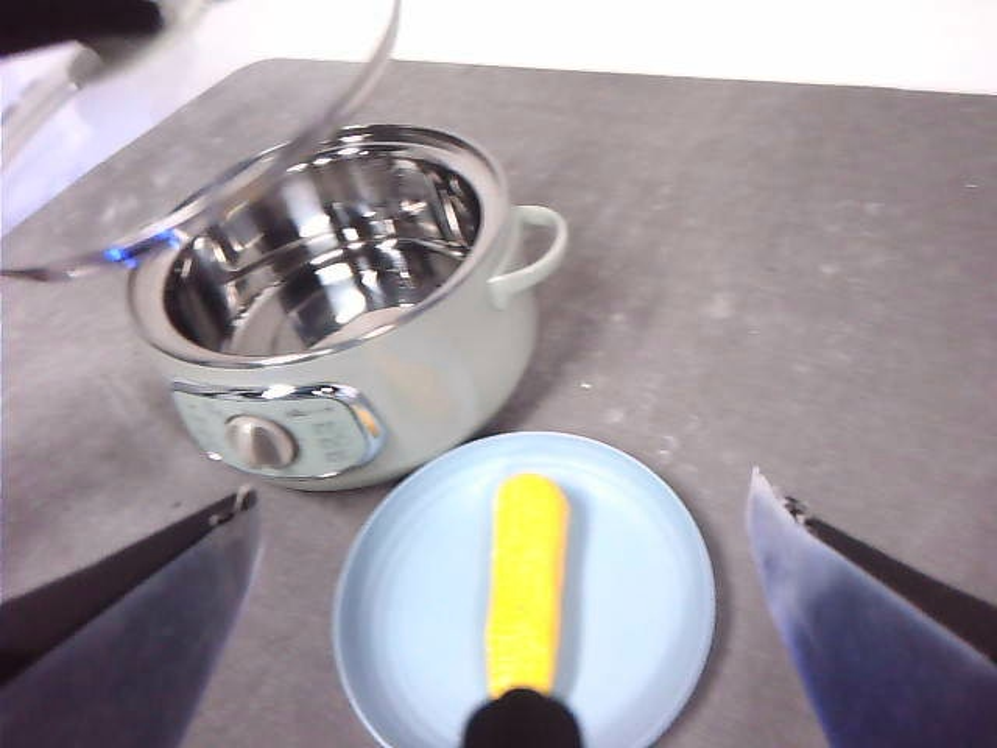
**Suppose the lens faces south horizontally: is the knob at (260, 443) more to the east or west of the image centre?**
east

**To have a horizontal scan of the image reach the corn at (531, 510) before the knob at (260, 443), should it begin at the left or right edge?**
right

